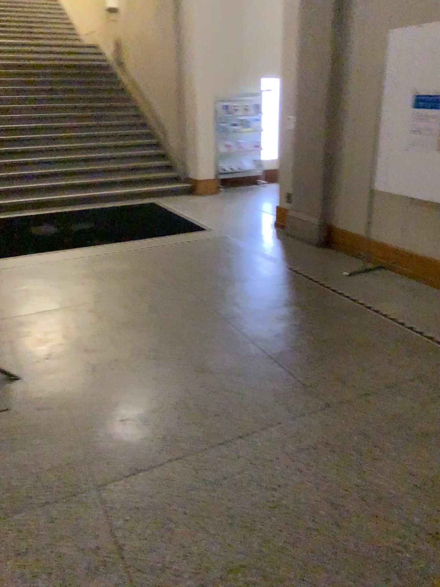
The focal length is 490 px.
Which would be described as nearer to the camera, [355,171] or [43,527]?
[43,527]

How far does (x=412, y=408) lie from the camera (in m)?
2.47

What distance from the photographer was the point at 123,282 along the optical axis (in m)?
4.27

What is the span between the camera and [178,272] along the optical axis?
14.6 feet

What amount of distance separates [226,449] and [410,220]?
2699 millimetres

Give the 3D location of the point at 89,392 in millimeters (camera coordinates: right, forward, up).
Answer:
(-711, 2660, -575)

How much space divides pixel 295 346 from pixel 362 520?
1.38 metres

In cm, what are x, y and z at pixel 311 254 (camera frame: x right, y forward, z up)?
(94, 494, 33)

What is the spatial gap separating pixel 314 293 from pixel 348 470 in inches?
79.5

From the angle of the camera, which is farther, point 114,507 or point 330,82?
point 330,82

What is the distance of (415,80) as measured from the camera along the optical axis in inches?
140

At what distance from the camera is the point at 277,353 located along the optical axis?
119 inches

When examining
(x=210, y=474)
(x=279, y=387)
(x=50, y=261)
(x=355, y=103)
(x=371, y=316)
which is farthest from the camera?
(x=50, y=261)

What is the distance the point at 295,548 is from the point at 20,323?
256 centimetres

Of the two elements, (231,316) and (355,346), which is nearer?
(355,346)

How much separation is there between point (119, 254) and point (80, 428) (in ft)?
9.33

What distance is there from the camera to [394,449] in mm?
2184

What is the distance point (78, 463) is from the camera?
7.01ft

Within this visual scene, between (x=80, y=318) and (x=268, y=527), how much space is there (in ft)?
7.31

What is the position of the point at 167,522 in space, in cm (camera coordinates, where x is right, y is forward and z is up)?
(-19, 183, -89)

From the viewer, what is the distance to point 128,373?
2.84 metres

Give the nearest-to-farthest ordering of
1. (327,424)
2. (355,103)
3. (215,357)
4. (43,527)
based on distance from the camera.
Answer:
(43,527) < (327,424) < (215,357) < (355,103)

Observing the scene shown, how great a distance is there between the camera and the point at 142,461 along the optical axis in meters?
2.15
